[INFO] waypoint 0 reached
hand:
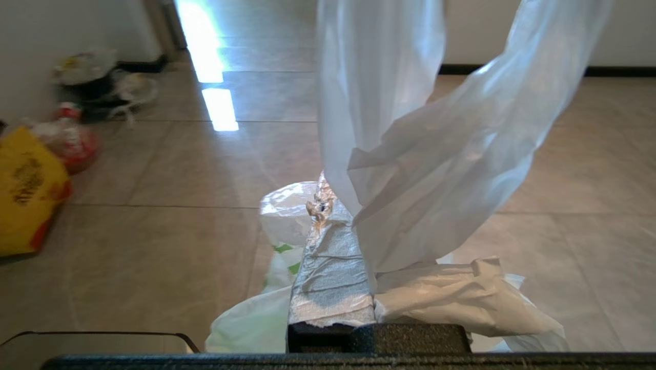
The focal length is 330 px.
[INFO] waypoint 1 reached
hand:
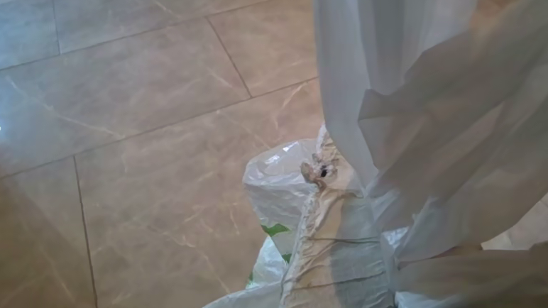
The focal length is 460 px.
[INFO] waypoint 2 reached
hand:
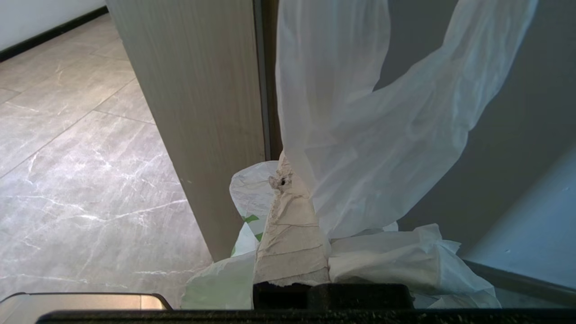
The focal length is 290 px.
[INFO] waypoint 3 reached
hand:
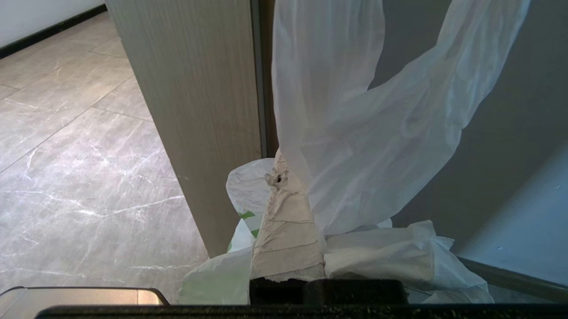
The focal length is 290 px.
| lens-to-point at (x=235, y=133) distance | 419 millimetres |
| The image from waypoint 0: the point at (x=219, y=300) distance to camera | 785 millimetres |
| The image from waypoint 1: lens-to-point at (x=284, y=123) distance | 1091 millimetres |
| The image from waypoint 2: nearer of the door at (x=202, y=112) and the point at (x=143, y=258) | the door at (x=202, y=112) |
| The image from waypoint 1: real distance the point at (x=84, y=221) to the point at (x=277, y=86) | 537 millimetres |
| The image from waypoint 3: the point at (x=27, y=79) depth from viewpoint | 1419 millimetres |
